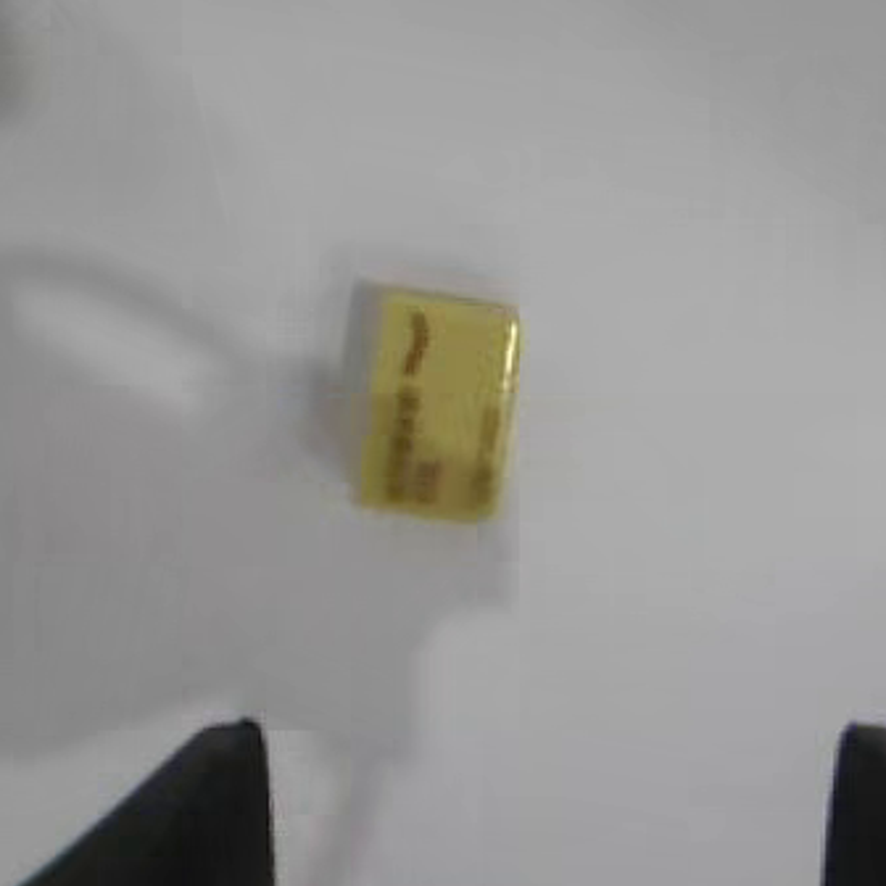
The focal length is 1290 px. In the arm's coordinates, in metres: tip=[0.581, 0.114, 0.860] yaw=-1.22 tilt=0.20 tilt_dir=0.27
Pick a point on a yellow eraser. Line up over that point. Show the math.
Yellow eraser: pixel (446, 354)
Going straight down, the gripper lands at: (530, 592)
Error right in the picture ≈ -0.012 m
Error up in the picture ≈ 0.037 m
Picture right, in the arm's axes = (cos(yaw), sin(yaw)) = (cos(-1.22), sin(-1.22)) = (0.344, -0.939)
Picture up, in the arm's axes = (-sin(yaw), cos(yaw)) = (0.939, 0.344)
Move = error right × picture right + error up × picture up = -0.012 × (0.344, -0.939) + 0.037 × (0.939, 0.344) = (0.031, 0.024) m
Target = tip + move = (0.581, 0.114) + (0.031, 0.024) = (0.612, 0.138) m
Distance to move = √(0.031² + 0.024²) = 0.039 m
Lined up before moving (within 0.02 m)? 0.039 ≥ 0.02, so no
